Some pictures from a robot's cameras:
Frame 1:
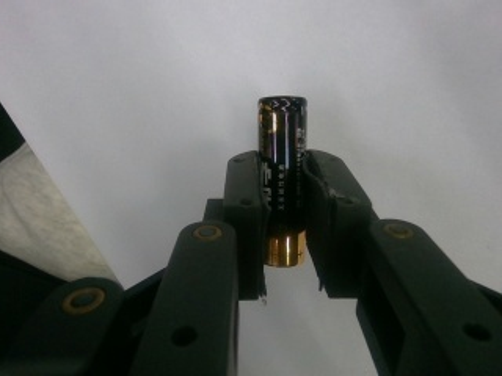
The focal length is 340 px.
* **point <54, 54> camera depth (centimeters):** 13.3
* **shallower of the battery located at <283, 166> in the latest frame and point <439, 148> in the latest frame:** battery located at <283, 166> in the latest frame
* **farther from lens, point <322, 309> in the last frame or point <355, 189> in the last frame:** point <322, 309> in the last frame
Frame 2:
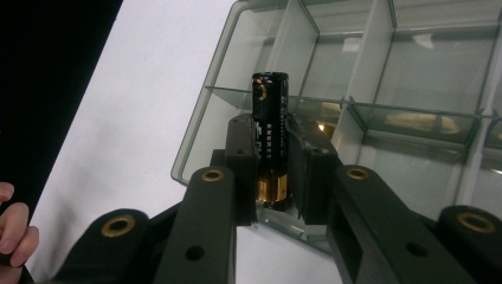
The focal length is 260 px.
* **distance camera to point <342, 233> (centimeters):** 7.2
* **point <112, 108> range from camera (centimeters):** 33.0
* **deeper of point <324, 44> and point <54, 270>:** point <54, 270>
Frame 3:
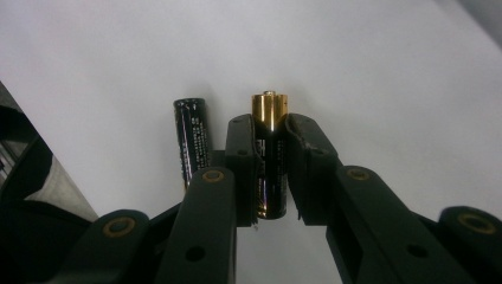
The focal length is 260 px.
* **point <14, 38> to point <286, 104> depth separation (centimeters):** 3.5
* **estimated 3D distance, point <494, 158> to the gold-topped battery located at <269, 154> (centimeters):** 8.9
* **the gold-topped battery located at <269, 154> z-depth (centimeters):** 9.6
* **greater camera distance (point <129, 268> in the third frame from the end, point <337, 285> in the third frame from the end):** point <129, 268> in the third frame from the end
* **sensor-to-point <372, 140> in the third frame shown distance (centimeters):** 10.9
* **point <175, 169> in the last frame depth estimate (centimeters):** 12.7
